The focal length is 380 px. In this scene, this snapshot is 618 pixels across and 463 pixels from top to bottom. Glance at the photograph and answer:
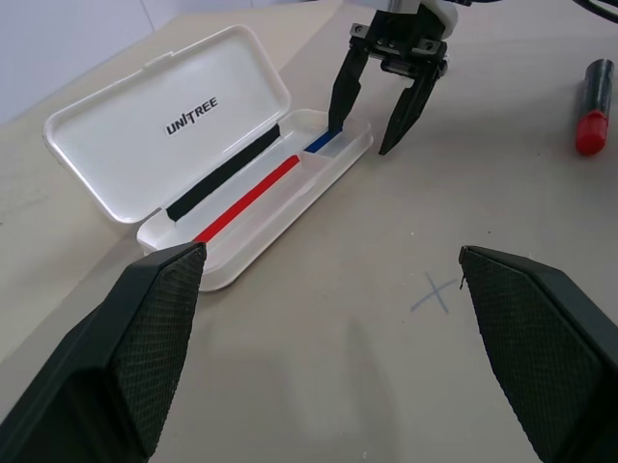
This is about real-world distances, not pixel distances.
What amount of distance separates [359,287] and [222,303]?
0.089 m

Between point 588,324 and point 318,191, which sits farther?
point 318,191

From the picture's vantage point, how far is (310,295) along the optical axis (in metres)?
0.238

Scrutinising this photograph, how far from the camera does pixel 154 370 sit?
6.9cm

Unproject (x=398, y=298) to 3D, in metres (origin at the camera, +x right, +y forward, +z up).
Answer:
(0.052, 0.223, -0.038)

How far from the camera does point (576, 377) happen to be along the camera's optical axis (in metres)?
0.061

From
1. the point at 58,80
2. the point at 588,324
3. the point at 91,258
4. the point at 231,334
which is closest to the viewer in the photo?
the point at 588,324

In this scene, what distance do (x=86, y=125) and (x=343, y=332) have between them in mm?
206

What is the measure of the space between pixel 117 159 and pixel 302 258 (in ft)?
0.468

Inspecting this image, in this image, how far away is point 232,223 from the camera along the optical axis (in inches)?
11.38

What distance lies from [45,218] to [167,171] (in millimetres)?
169

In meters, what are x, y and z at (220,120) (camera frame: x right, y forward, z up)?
(-0.071, 0.307, 0.091)

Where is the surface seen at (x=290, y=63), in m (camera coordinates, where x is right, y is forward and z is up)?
(-0.025, 0.502, 0.225)

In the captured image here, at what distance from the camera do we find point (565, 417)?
6.3cm

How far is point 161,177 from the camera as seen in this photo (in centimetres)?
28.0

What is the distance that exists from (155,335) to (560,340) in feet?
0.234

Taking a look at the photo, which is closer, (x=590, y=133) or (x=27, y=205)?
(x=590, y=133)

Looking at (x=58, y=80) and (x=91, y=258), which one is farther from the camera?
(x=58, y=80)

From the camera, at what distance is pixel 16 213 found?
1.238ft

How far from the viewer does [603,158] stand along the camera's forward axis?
0.275 m

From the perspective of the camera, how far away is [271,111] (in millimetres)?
339

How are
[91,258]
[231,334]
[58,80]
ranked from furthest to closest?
[58,80] > [91,258] > [231,334]
